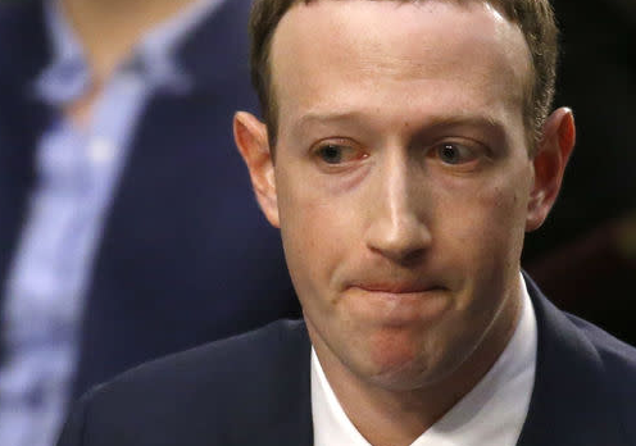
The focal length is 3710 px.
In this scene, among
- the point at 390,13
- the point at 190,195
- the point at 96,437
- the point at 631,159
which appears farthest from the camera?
the point at 631,159

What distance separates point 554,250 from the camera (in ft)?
23.6

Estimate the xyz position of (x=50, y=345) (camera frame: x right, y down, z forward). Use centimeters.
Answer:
(-43, 20, 599)

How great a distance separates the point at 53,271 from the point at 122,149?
0.23 m

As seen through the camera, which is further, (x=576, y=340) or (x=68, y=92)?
(x=68, y=92)

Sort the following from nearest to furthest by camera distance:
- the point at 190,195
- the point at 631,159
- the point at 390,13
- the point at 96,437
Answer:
the point at 390,13
the point at 96,437
the point at 190,195
the point at 631,159

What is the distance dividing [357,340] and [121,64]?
299 centimetres

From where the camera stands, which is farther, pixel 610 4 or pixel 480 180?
pixel 610 4

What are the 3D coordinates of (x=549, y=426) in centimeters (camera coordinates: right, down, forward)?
(22, 19, 346)

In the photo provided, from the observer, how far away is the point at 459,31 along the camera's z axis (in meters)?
3.13

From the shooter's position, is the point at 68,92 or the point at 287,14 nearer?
the point at 287,14

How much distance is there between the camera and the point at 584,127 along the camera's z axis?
768 centimetres

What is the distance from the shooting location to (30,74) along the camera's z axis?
20.5 feet

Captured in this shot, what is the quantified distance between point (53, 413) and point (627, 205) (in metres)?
1.75

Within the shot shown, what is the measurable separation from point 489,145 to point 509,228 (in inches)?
3.5

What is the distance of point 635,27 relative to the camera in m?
7.92

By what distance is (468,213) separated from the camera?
316 cm

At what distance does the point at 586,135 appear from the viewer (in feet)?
25.1

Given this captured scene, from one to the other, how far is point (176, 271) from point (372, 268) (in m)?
2.73

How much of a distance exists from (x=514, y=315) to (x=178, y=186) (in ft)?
8.11

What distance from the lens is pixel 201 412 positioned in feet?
12.2

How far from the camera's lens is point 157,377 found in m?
3.80

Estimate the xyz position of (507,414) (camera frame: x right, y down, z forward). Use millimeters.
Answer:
(177, 180, 3479)
